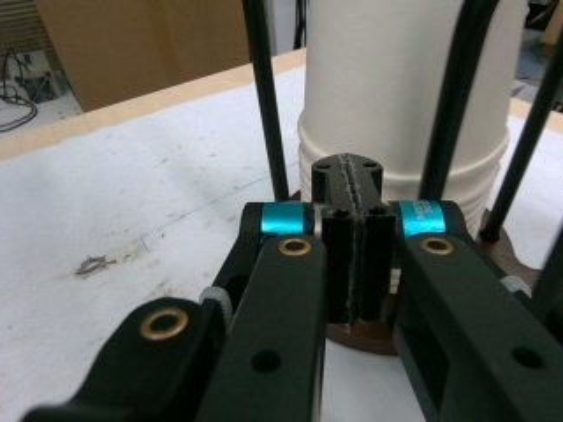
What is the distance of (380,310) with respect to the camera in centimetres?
7.9

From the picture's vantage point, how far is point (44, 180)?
0.811 feet

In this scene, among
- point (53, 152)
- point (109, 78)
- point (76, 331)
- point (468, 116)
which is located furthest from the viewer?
point (109, 78)

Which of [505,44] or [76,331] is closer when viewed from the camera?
[505,44]

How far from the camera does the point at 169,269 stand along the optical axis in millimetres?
181

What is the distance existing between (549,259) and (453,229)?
0.076ft

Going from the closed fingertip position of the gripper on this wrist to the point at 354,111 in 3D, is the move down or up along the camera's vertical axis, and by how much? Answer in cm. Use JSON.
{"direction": "up", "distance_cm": 3.4}

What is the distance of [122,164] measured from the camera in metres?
0.254

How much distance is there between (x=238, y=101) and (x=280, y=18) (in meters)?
1.820

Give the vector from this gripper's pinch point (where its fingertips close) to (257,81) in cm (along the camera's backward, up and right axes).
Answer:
(-2.1, 5.1, -2.6)

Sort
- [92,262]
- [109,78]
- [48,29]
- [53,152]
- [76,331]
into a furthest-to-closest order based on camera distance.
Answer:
[109,78]
[48,29]
[53,152]
[92,262]
[76,331]

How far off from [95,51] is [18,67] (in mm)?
509

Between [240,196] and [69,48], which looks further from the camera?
[69,48]

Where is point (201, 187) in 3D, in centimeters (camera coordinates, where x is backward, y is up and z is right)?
(-22.8, 1.4, -4.6)

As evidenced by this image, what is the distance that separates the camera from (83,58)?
1.551 m

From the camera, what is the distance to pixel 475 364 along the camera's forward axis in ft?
0.137

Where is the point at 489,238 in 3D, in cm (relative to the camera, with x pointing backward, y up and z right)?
(-15.9, -1.2, 9.1)

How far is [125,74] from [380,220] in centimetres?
180.7

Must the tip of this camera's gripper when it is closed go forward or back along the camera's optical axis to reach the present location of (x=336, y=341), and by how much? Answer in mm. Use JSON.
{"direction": "forward", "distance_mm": 31}

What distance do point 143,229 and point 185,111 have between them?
0.449 ft

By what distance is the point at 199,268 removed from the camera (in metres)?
0.180

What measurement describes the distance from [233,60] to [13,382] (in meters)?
1.908

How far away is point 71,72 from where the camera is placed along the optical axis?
1.567 m

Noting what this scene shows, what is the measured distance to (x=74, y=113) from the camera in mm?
1653

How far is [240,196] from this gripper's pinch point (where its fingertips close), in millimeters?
116

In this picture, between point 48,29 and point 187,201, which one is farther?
point 48,29

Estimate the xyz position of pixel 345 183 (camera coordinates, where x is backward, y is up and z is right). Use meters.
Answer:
(-0.078, 0.006, 0.013)
